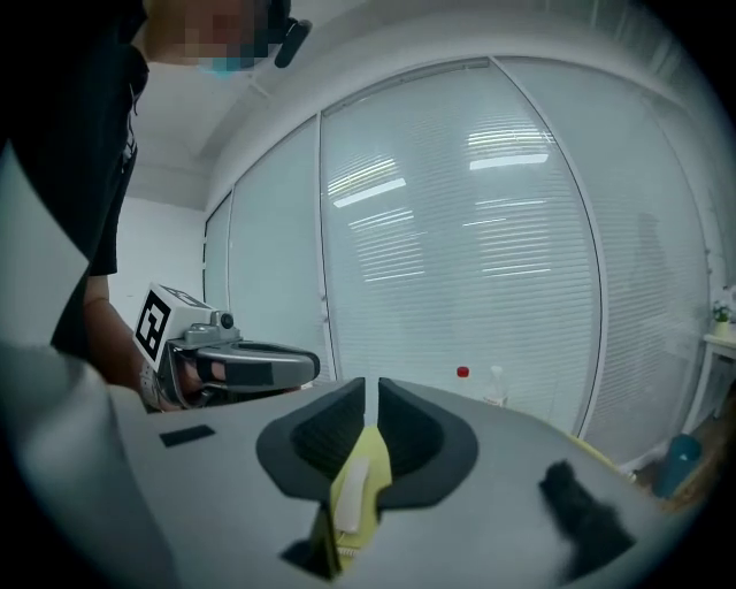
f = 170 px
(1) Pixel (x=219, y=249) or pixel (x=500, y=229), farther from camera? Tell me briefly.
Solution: Comparing pixel (x=219, y=249) with pixel (x=500, y=229), the object at greater depth is pixel (x=219, y=249).
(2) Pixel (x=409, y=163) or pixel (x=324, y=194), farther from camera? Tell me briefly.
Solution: Comparing pixel (x=409, y=163) with pixel (x=324, y=194), the object at greater depth is pixel (x=324, y=194).
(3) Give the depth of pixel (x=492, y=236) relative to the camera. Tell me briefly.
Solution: From the lens, pixel (x=492, y=236) is about 50 cm away.
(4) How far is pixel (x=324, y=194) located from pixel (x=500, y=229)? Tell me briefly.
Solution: Measured point to point, pixel (x=324, y=194) and pixel (x=500, y=229) are 79 cm apart.
